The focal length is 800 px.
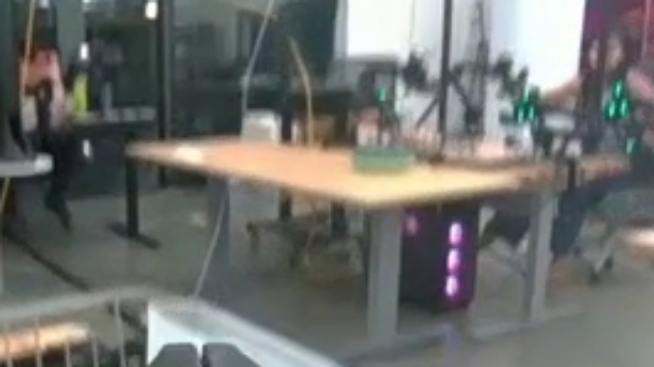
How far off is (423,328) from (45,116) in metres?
2.39

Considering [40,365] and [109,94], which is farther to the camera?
[109,94]

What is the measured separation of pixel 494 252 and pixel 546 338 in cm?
78.0

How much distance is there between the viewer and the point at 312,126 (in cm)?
417.1

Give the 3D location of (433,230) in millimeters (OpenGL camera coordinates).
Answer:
(423, -202, -3563)

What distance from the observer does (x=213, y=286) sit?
13.301 ft

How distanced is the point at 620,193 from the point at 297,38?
1.99 meters

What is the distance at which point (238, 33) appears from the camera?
5.11 meters

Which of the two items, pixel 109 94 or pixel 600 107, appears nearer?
pixel 600 107

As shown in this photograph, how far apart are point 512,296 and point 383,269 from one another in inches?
38.27

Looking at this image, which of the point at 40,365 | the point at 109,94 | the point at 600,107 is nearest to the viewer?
the point at 40,365

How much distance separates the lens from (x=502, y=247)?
163.87 inches

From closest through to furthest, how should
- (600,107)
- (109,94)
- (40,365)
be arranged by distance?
(40,365), (600,107), (109,94)

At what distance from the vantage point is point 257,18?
5.02 m

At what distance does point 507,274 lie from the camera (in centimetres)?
418.7

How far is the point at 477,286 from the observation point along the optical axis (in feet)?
13.29

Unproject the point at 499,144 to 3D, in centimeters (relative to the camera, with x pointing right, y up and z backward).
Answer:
(73.3, 16.8, -383.9)

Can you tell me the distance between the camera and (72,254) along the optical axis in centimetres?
439.7

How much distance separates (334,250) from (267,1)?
1736 millimetres

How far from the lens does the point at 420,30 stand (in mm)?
4899

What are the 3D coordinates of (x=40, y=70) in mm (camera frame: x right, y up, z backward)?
(-1631, 661, -4428)

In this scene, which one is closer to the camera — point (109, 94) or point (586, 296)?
point (586, 296)

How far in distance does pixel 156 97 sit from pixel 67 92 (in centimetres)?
61.7
